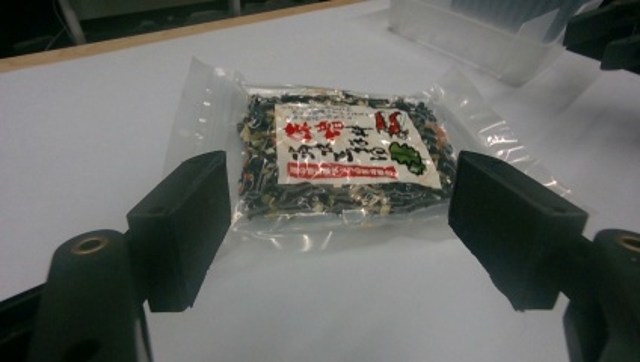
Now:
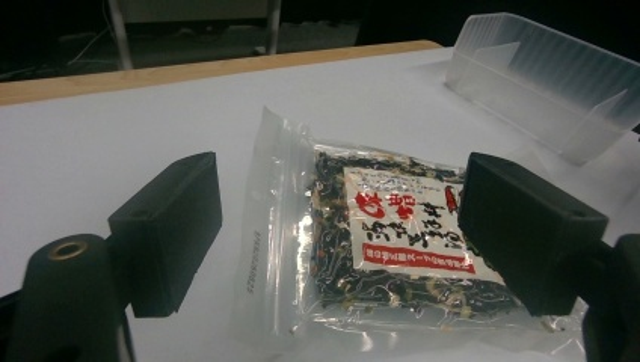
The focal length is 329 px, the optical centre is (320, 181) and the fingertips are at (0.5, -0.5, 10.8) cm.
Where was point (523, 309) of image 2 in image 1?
[442, 204]
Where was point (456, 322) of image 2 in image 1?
[375, 218]
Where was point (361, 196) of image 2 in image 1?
[290, 126]
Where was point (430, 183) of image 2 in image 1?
[361, 110]
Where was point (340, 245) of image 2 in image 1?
[266, 167]
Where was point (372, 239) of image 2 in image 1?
[297, 158]
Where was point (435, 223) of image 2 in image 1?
[361, 141]
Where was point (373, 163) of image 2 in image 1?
[304, 98]
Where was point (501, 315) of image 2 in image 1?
[419, 209]
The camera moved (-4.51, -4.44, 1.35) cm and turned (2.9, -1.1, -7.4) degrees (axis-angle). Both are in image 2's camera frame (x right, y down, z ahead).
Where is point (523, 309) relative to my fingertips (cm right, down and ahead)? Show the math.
Same point in image 1: (442, 204)
Lens distortion: small
Corrected for the turn = (442, 204) rotated by (-2.9, 1.1, 7.4) degrees = (445, 237)
Disparity in x = 445 - 523 = -78 px
Pixels from centre = 445 - 320 = 125 px
Depth = (focal length * move right - pixels from centre * move ahead) / disparity = (329 * (-4.51) - 125 * 1.35) / (-78) = (-1483.79 - 168.75) / (-78) = -1652.54 / (-78) = 21.2 cm
Right of the camera ~ 13.2 cm
Down from the camera ~ 8.4 cm
Offset = (right, down, depth) - fingertips = (13.2, 8.4, 21.2) - (0.5, -0.5, 10.8) = (12.7, 8.9, 10.4) cm
Between the fingers? no
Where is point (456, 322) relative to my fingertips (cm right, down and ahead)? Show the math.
Same point in image 1: (375, 218)
Lens distortion: small
Corrected for the turn = (375, 218) rotated by (-2.9, 1.1, 7.4) degrees = (376, 242)
Disparity in x = 376 - 456 = -80 px
Pixels from centre = 376 - 320 = 56 px
Depth = (focal length * move right - pixels from centre * move ahead) / disparity = (329 * (-4.51) - 56 * 1.35) / (-80) = (-1483.79 - 75.6) / (-80) = -1559.39 / (-80) = 19.5 cm
Right of the camera = (x - centre x) * depth / focal length = (456 - 320) * 19.5 / 329 = 8.1 cm
Down from the camera = (y - centre y) * depth / focal length = (322 - 181) * 19.5 / 329 = 8.4 cm
Offset = (right, down, depth) - fingertips = (8.1, 8.4, 19.5) - (0.5, -0.5, 10.8) = (7.6, 8.9, 8.7) cm
Between the fingers? no
